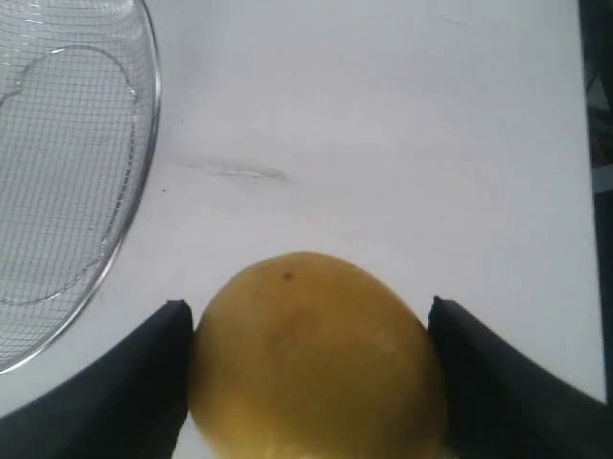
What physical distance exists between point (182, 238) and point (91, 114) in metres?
0.132

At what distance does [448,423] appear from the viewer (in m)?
0.103

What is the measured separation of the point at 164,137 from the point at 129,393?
1.053 ft

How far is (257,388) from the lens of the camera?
8.9 cm

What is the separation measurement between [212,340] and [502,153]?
0.963 ft

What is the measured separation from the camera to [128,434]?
79mm

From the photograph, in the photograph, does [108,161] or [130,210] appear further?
[108,161]

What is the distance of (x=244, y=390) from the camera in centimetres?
9.0

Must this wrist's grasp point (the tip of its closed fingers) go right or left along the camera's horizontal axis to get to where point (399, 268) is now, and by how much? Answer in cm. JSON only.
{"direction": "right", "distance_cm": 6.3}

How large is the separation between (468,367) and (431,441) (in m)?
0.016

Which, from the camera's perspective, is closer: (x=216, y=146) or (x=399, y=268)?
(x=399, y=268)

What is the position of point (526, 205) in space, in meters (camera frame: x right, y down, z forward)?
(0.151, -0.002, 0.325)

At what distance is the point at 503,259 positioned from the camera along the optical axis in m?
0.318

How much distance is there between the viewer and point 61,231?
1.183 ft

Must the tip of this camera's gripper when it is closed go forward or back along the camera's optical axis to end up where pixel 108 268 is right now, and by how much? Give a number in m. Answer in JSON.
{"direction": "forward", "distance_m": 0.168}

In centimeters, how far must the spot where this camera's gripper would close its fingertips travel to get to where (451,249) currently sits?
22.7

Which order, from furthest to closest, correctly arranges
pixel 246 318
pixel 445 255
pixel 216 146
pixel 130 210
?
pixel 216 146 → pixel 445 255 → pixel 130 210 → pixel 246 318

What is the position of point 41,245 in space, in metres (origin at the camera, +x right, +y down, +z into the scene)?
(-0.199, 0.028, 0.360)

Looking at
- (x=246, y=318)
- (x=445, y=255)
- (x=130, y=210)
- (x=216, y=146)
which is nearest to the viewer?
(x=246, y=318)

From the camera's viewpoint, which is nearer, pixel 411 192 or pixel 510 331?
pixel 510 331

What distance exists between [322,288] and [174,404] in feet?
0.135

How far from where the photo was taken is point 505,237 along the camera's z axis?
1.054 feet

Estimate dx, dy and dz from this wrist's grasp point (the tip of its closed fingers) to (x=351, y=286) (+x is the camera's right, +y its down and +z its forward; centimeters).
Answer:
(0.8, -1.5, -1.9)

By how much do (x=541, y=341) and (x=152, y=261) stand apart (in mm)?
270

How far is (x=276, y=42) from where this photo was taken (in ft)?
1.271

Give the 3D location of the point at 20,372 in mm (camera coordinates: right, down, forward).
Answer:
(-203, 117, 339)

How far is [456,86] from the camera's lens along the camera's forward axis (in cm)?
35.6
